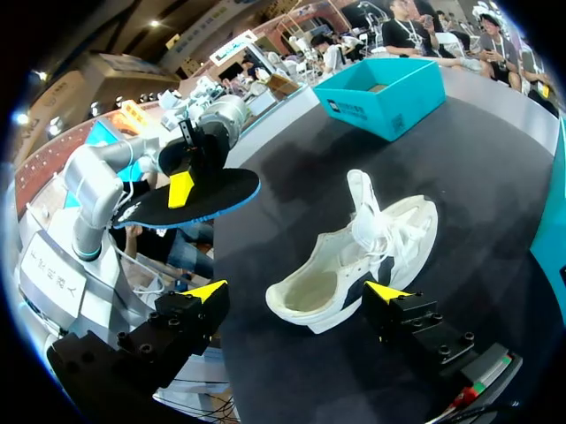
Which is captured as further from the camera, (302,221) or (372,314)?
(302,221)

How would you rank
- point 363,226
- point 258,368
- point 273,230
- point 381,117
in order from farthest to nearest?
1. point 273,230
2. point 381,117
3. point 258,368
4. point 363,226

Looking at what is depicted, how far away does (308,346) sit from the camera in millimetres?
265

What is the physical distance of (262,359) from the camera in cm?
29.0

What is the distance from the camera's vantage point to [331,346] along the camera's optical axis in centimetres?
24.6

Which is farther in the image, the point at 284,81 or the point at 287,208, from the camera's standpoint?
the point at 284,81

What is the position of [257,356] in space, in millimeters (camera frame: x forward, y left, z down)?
(300, 78, 288)

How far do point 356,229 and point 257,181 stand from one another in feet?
0.355

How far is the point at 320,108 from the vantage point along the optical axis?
0.772 meters

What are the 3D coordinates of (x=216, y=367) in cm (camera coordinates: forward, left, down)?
(50.9, 31.7, 60.3)

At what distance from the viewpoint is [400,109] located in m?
0.346

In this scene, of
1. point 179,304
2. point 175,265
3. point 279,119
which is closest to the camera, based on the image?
point 179,304

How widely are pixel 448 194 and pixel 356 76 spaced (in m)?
0.631

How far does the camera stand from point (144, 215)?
6.53 inches

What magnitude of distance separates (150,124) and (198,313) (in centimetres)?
506.6

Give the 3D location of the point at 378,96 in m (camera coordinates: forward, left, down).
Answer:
(0.315, -0.181, -0.264)

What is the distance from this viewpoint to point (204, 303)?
0.076 m

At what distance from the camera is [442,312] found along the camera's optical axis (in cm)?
17.7

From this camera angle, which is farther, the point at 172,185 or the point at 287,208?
the point at 287,208

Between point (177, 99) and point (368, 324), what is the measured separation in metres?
2.100

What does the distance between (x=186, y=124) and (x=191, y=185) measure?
87 mm

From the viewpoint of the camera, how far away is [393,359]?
18.0 centimetres

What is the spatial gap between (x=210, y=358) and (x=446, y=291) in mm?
776
